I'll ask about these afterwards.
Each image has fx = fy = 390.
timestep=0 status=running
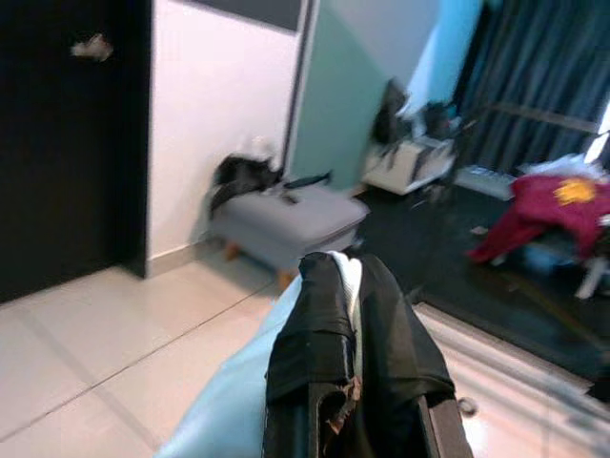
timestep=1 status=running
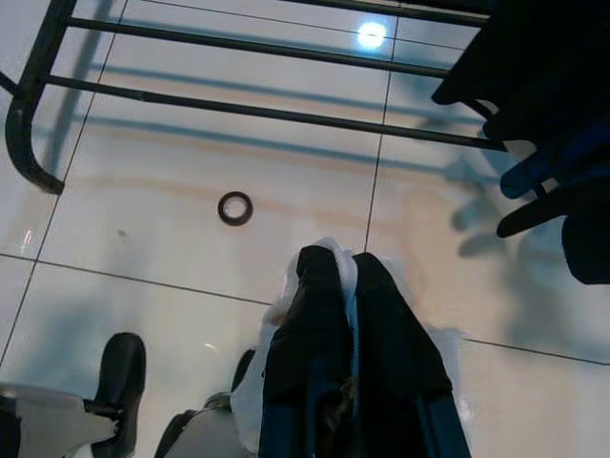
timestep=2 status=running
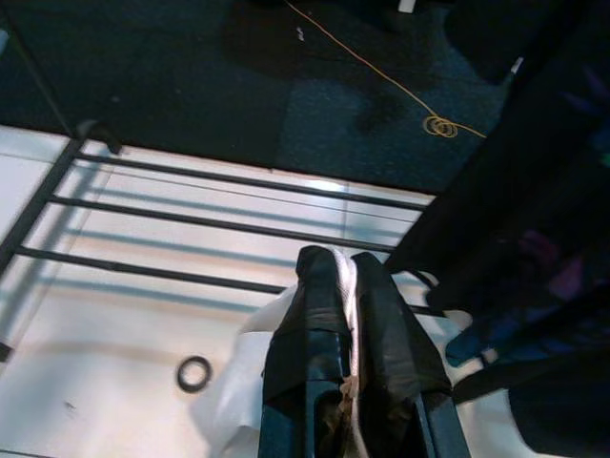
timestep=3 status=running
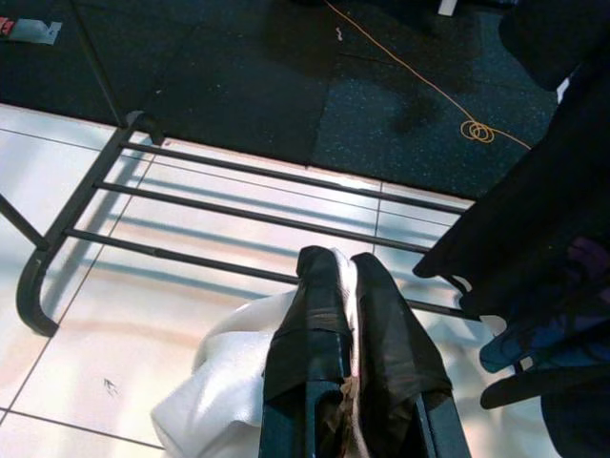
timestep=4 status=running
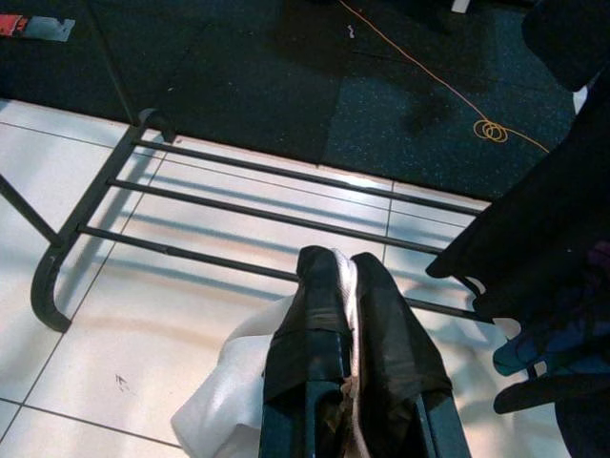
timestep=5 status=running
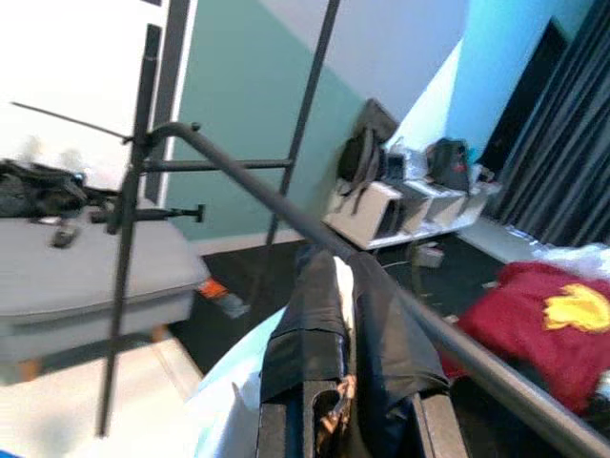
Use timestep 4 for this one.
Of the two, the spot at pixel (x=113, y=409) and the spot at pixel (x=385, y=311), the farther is the spot at pixel (x=113, y=409).
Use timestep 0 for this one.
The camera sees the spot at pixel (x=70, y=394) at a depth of 96.6 cm.
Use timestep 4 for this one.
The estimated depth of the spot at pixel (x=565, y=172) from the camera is 36.5 cm.
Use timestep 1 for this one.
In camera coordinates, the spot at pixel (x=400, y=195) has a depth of 67.9 cm.
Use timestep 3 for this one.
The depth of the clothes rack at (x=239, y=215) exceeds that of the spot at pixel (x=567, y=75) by 41.1 cm.
